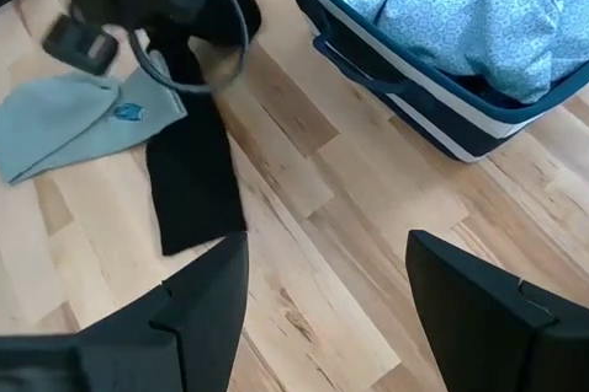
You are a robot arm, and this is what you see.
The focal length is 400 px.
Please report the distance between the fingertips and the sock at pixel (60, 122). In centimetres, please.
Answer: 43.8 cm
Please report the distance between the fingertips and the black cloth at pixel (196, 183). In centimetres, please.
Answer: 31.4 cm
